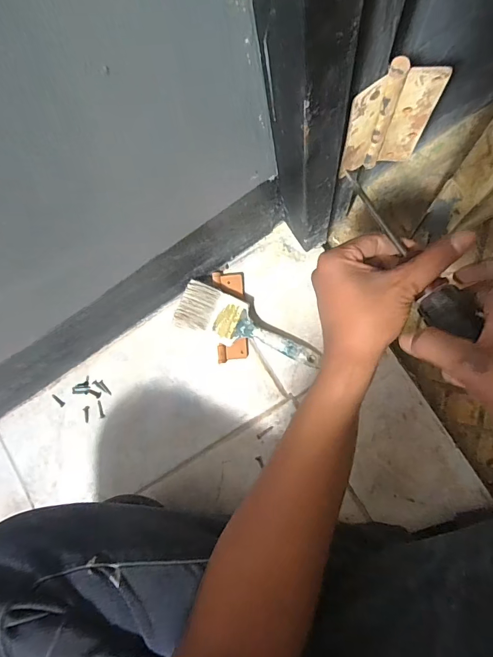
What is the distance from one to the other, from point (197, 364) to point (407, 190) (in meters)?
0.38

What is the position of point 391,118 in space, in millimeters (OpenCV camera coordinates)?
(117, -170, 304)

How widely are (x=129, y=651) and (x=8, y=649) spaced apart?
3.40 inches

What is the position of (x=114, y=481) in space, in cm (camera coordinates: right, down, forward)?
(-18.7, 21.7, 53.2)

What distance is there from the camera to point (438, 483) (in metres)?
0.46

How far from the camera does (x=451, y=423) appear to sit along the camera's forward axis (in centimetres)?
49.5

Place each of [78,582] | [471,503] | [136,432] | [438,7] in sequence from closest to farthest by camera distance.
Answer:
[438,7] < [78,582] < [471,503] < [136,432]

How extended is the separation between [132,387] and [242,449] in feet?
0.58

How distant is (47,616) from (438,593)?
11.75 inches

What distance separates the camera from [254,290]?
517mm

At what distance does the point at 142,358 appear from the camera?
1.743 feet

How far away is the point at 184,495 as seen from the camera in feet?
1.66

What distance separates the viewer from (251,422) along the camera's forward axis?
19.93 inches

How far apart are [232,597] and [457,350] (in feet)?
0.76

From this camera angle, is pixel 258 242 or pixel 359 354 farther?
pixel 258 242

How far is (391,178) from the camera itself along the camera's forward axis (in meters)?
0.53

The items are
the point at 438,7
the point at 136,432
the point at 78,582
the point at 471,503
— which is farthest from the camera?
the point at 136,432

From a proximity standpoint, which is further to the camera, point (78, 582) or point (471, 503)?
point (471, 503)

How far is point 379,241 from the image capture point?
1.110ft

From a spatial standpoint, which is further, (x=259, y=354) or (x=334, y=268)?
(x=259, y=354)

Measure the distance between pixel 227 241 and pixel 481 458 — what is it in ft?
1.40

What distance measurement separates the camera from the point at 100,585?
30.7 centimetres

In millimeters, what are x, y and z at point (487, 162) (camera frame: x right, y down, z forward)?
(199, -137, 309)
